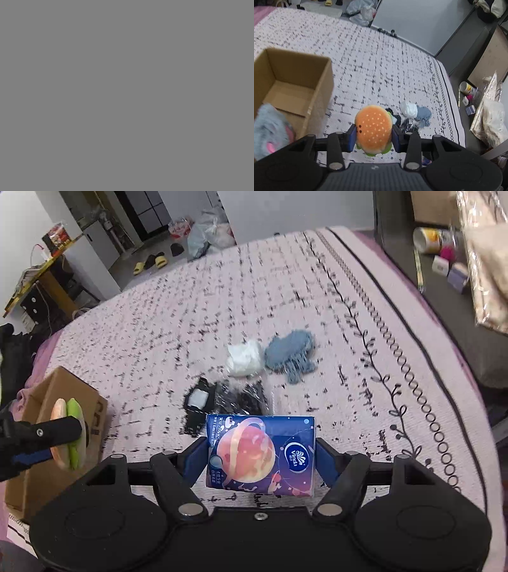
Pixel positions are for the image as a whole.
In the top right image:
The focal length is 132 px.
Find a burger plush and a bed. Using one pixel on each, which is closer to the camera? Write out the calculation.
Burger plush: at (373, 128), depth: about 13.1 cm
Bed: at (376, 70), depth: about 39.5 cm
Comparison: 13.1 < 39.5
Closer to the camera: burger plush
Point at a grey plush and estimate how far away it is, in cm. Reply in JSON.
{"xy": [268, 130], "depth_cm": 13.6}
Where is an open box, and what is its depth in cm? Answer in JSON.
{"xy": [288, 84], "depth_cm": 25.0}
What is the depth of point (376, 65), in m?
0.406
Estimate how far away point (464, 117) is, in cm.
49.0
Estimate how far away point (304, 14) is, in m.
0.449
